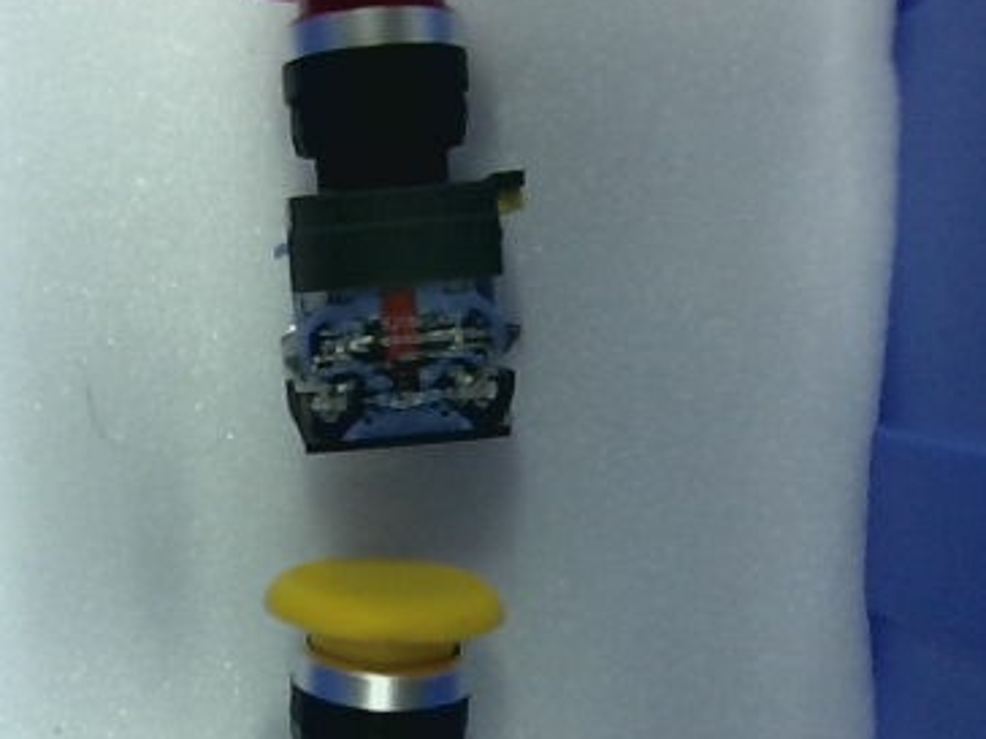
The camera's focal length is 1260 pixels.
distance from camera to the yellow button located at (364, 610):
20 centimeters
